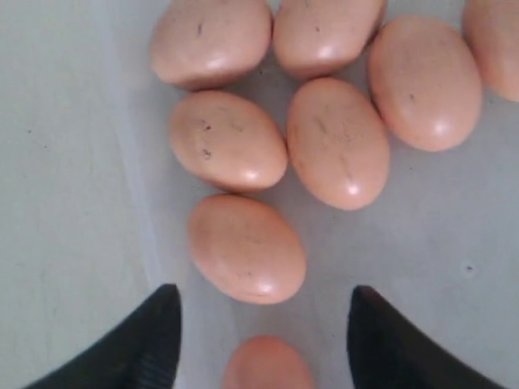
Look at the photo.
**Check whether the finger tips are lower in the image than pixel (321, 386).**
No.

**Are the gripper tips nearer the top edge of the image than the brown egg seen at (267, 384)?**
Yes.

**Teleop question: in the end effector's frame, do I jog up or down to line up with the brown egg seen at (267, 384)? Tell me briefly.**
You'd move down.

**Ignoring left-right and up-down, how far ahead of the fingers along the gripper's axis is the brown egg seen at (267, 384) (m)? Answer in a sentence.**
Counting only the direction the gripper points, the brown egg seen at (267, 384) is ahead of the jaw tips by 0.042 meters.

